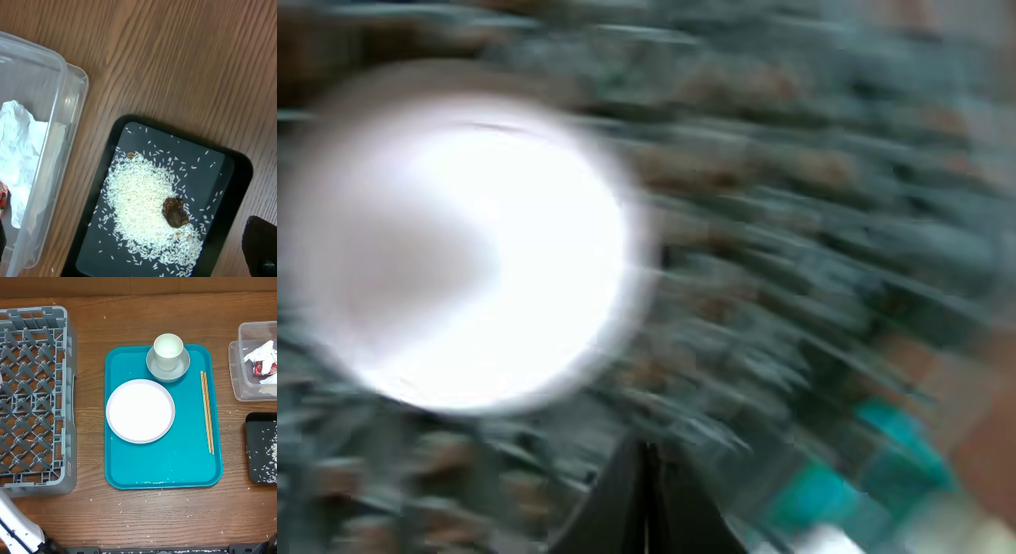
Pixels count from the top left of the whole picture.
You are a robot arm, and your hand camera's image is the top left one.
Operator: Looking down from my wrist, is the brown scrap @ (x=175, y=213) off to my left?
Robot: no
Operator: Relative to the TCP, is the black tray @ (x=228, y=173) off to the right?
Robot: yes
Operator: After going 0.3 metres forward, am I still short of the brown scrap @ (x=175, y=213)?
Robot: no
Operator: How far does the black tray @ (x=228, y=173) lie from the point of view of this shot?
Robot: About 0.351 metres from the camera.
